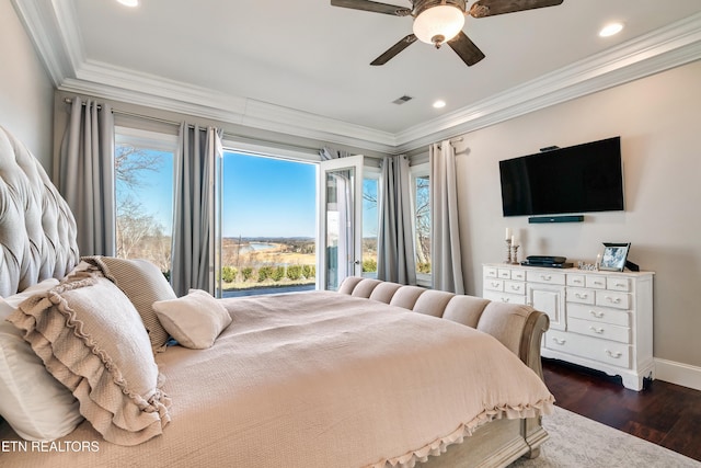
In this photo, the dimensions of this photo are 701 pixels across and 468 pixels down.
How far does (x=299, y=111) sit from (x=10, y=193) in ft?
10.8

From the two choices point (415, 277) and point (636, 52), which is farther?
point (415, 277)

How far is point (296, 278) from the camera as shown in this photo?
7.10 metres

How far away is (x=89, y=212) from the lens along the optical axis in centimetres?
295

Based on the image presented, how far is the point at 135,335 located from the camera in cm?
100

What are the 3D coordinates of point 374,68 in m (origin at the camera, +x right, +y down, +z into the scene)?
(0.23, -1.59, 3.08)

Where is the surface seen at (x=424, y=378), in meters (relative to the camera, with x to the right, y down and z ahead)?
(0.29, 0.57, 1.27)

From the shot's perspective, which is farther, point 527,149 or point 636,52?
point 527,149

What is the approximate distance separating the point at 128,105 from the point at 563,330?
481 centimetres

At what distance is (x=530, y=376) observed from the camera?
1564 millimetres

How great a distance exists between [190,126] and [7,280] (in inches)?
112

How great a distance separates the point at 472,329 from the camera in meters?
1.63

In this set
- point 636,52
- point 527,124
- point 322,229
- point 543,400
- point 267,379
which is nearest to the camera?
point 267,379

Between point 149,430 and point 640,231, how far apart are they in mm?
3740

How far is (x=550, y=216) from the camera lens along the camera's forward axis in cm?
345

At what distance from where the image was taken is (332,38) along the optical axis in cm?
263

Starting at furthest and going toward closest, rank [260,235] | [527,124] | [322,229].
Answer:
1. [260,235]
2. [322,229]
3. [527,124]

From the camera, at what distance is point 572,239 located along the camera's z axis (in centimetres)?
329

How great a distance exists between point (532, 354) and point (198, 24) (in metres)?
3.15

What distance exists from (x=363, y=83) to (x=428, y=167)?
1.84 meters

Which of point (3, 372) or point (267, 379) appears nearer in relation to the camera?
point (3, 372)

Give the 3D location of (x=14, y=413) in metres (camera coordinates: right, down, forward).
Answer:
(-0.76, 0.41, 0.73)

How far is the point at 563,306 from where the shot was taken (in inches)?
118
